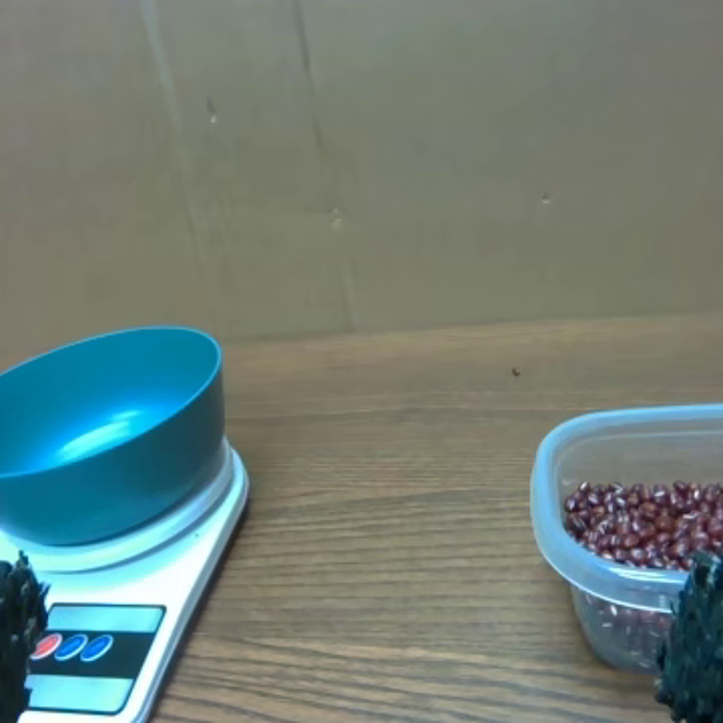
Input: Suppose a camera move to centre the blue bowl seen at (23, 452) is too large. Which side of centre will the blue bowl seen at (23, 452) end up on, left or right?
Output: Right.
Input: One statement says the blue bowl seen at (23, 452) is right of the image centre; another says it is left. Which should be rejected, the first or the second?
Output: The first.
